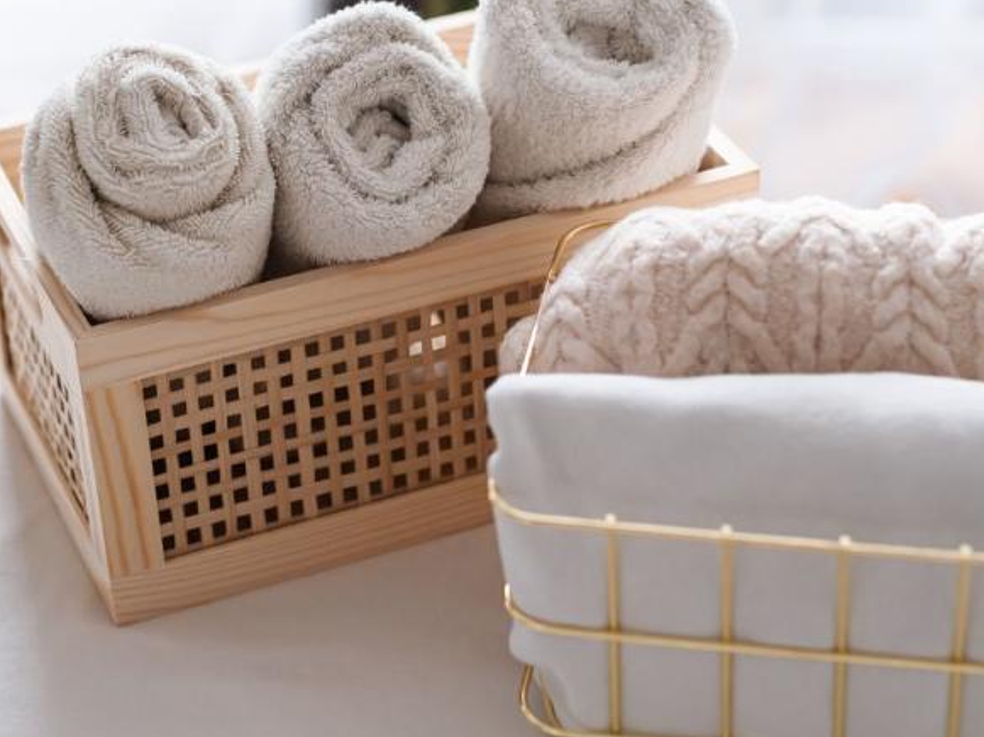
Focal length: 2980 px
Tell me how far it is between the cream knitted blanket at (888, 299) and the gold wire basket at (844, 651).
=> Close to 0.127 m.
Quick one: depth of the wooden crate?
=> About 1.165 m from the camera.
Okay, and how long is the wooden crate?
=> It measures roughly 0.307 m.
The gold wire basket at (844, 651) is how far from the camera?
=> 1.038 m.
